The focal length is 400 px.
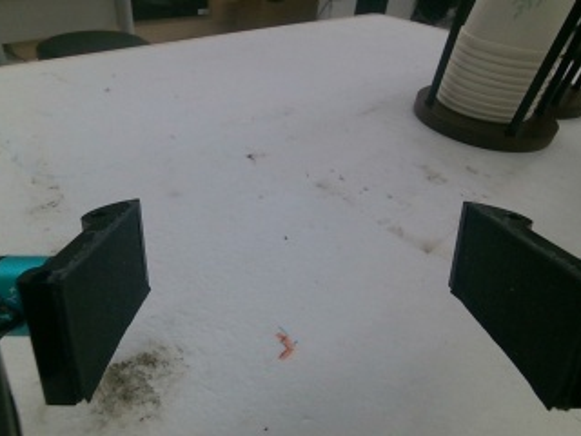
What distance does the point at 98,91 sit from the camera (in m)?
0.310

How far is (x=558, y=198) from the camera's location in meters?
0.253

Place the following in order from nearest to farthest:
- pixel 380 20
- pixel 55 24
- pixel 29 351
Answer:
pixel 29 351
pixel 380 20
pixel 55 24

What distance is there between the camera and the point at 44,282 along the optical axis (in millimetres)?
62

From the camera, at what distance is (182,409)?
0.401 ft

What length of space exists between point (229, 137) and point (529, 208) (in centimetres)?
19.2

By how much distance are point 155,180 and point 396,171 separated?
0.150 metres

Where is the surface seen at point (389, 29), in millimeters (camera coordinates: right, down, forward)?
(147, -282, 600)

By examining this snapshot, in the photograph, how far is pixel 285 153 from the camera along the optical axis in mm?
261

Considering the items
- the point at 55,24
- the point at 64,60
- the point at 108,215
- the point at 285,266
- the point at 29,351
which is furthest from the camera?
the point at 55,24

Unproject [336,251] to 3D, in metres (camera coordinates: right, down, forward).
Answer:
(0.022, 0.016, 0.190)

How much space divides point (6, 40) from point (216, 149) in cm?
163.0

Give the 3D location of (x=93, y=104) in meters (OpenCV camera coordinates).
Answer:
(-0.151, -0.087, 0.291)

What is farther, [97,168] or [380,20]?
[380,20]

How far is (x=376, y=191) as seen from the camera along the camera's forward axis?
0.237 metres

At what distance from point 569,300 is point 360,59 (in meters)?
0.433

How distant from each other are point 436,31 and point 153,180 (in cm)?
55.8

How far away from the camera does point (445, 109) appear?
1.034ft

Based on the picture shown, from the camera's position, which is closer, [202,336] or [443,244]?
[202,336]

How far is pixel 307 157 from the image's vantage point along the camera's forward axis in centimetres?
26.1

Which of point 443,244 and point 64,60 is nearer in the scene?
point 443,244

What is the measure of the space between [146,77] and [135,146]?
5.10 inches

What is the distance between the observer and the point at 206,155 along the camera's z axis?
249 millimetres
